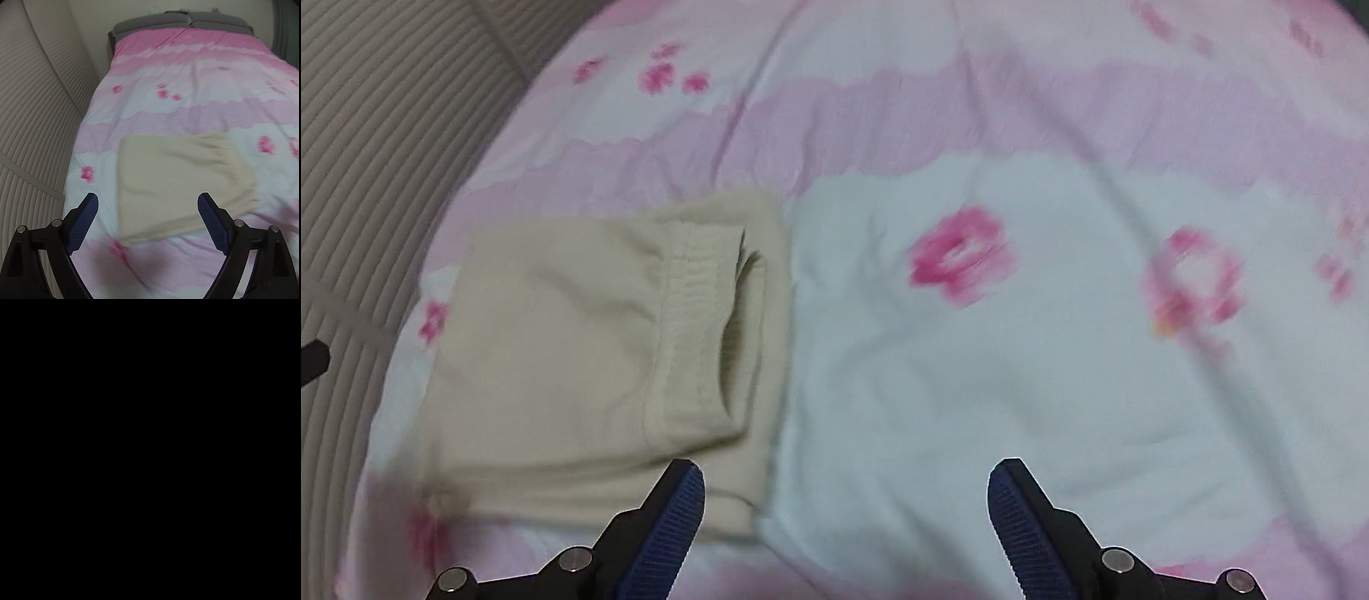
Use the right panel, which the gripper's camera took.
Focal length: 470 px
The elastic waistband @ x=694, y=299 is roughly 0.060 m across.
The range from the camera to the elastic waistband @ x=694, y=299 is 0.252 m.
